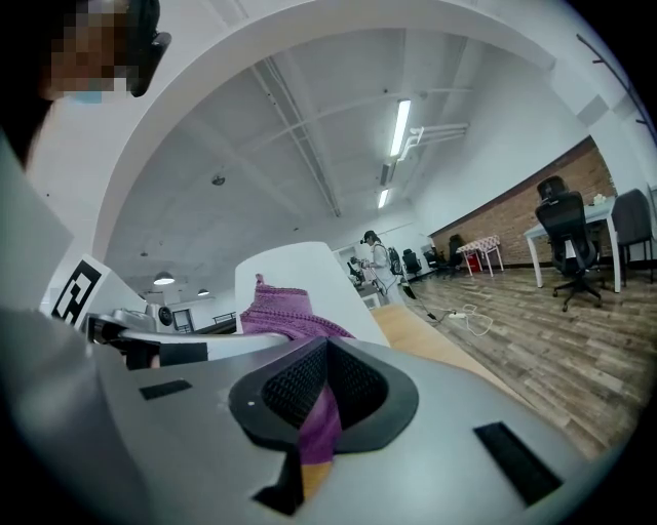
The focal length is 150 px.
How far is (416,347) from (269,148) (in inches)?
130.64

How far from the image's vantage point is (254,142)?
2.136m

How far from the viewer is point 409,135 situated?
1978mm

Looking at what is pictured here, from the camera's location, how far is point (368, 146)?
9.296 ft

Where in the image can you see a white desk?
[596, 213]

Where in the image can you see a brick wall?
[504, 220]

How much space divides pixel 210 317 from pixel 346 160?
26.469ft

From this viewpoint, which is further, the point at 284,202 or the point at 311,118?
the point at 284,202

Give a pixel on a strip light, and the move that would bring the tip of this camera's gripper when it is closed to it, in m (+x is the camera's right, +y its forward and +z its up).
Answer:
(399,127), offset (1.124, 1.688, 2.098)

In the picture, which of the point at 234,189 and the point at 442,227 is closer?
the point at 234,189

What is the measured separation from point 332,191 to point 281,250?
438.4 centimetres

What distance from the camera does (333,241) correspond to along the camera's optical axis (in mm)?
6179

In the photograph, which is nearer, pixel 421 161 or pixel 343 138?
pixel 343 138

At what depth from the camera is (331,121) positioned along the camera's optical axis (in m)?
2.079

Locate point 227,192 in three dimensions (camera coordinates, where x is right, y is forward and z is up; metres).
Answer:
(-2.251, 2.977, 1.558)

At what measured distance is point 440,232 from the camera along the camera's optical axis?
4.413 metres

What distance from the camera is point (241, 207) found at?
12.160 ft

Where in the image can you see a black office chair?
(567, 245)

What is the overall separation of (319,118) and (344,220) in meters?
4.271

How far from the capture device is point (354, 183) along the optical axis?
4.259 meters

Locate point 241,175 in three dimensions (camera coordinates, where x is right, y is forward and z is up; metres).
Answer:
(-1.743, 2.699, 1.748)
